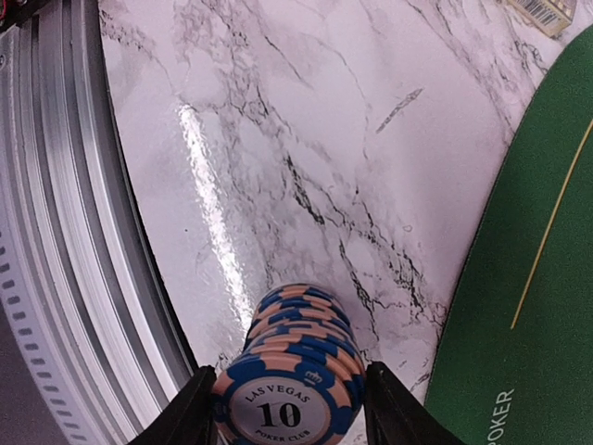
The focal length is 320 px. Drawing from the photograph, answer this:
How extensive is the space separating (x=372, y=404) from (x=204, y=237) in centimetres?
9.2

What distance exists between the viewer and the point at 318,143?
0.410ft

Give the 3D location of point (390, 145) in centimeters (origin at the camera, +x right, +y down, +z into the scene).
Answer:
(4.1, -3.0, 12.2)

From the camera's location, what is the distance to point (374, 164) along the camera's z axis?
0.124 meters

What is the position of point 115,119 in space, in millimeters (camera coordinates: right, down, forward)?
(-84, -49, 133)

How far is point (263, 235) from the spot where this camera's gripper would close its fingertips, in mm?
59

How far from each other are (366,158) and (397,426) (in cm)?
9.6

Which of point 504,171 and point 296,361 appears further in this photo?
point 504,171

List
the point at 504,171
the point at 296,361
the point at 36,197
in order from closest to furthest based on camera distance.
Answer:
the point at 296,361
the point at 504,171
the point at 36,197

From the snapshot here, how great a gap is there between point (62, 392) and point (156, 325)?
0.350 ft

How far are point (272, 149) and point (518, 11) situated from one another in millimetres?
147

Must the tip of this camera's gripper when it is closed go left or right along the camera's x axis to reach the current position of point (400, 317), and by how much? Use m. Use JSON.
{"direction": "right", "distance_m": 0.047}

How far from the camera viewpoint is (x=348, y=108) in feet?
0.402

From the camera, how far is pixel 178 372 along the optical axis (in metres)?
0.142

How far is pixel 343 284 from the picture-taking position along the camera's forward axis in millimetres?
129

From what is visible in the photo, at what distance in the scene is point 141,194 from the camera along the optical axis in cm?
13.3

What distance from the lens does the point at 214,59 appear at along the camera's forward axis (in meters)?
0.125

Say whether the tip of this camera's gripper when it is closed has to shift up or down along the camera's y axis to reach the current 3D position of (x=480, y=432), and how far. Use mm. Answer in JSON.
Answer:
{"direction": "down", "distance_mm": 66}

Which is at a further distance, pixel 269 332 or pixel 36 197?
pixel 36 197

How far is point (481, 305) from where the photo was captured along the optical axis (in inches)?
4.84

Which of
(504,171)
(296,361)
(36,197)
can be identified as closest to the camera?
(296,361)

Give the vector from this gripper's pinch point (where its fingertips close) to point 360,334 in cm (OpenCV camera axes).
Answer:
(3.0, -0.2, 3.7)

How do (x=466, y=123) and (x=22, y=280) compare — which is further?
(x=22, y=280)

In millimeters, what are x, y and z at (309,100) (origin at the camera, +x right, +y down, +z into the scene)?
(8, -48, 124)

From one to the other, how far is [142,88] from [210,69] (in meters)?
0.035

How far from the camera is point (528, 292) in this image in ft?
0.393
